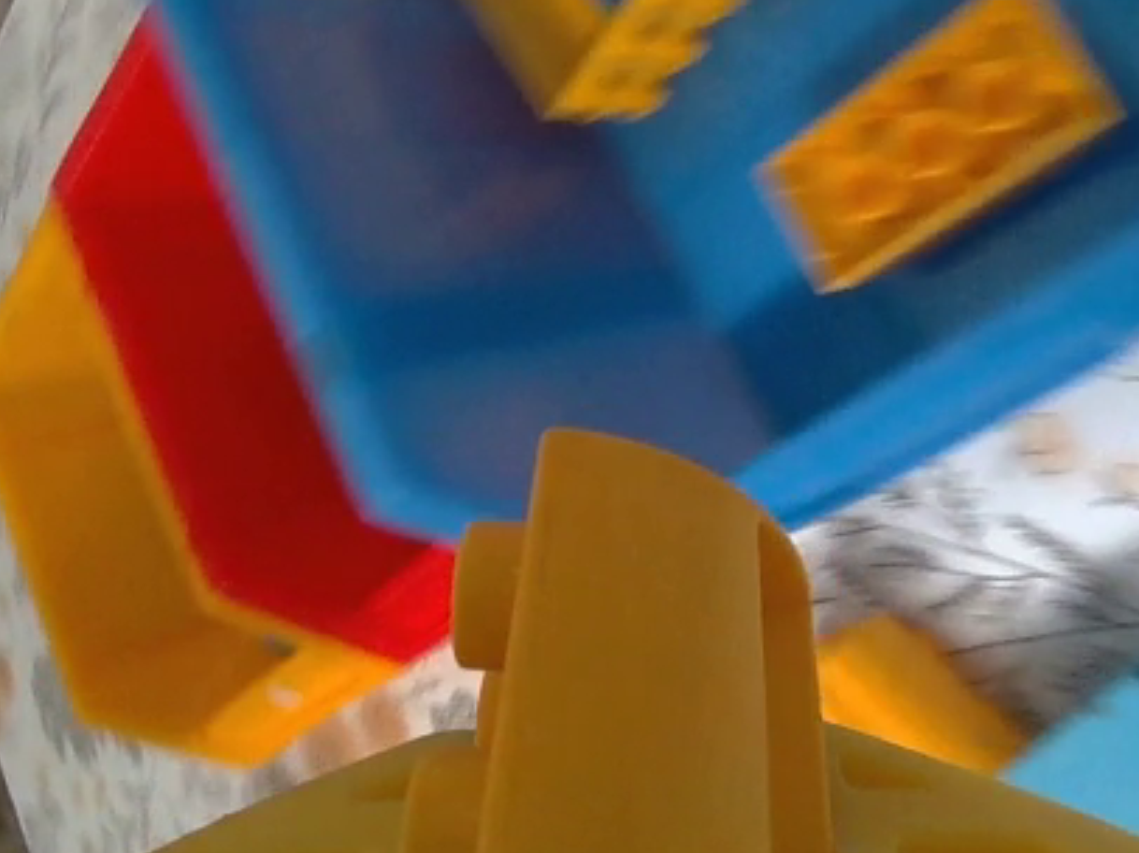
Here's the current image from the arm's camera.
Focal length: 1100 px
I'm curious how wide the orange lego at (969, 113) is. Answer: Approximately 0.034 metres.
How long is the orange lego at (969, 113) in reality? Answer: Approximately 0.065 metres.
